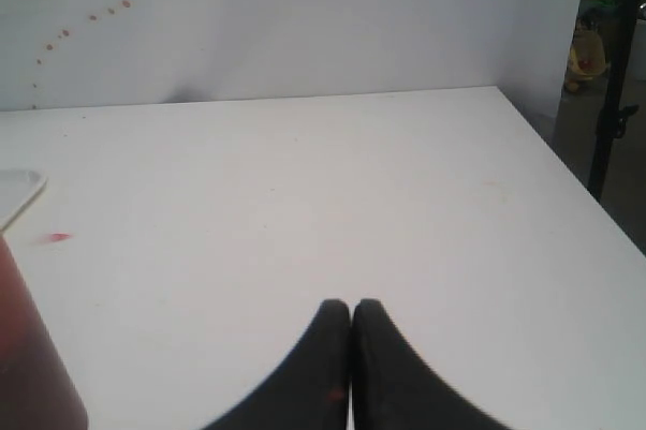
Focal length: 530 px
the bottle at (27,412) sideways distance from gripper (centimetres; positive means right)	-14.9
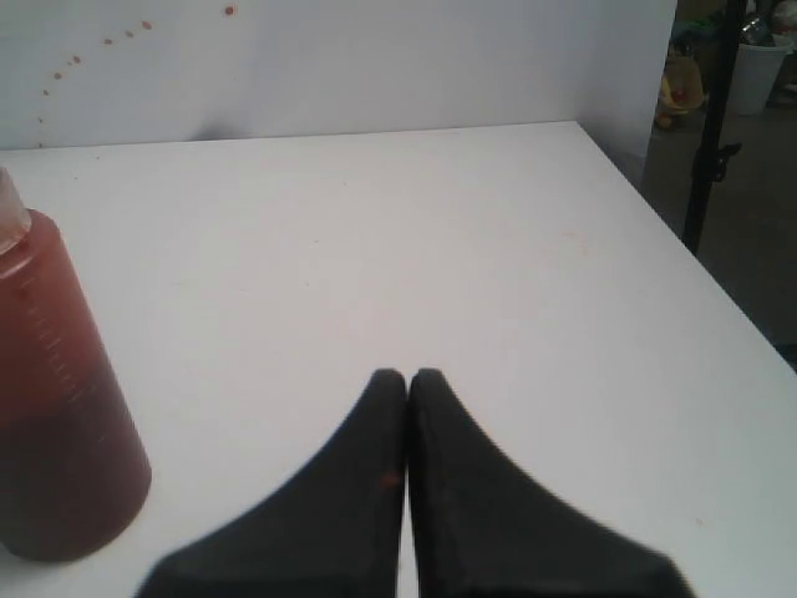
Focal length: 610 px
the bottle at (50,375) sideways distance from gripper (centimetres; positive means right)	-13.3
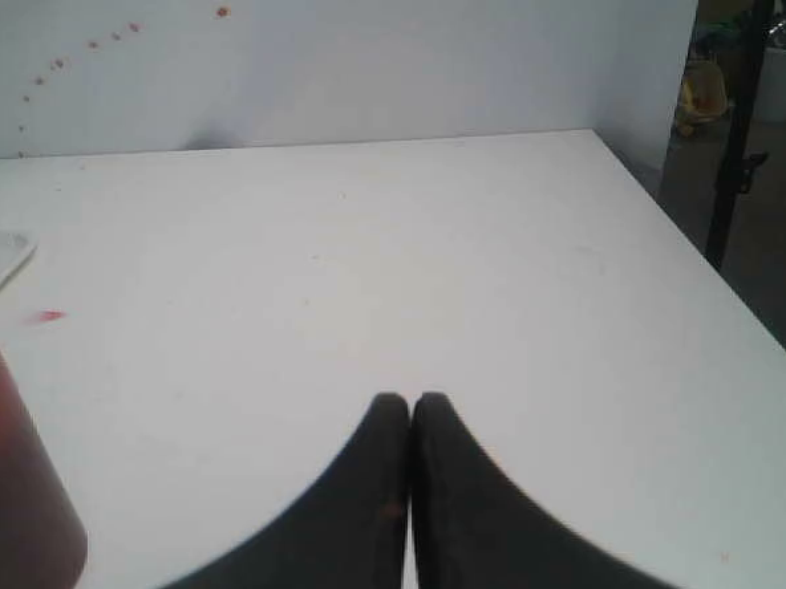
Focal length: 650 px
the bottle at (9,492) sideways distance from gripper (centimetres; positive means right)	-14.7
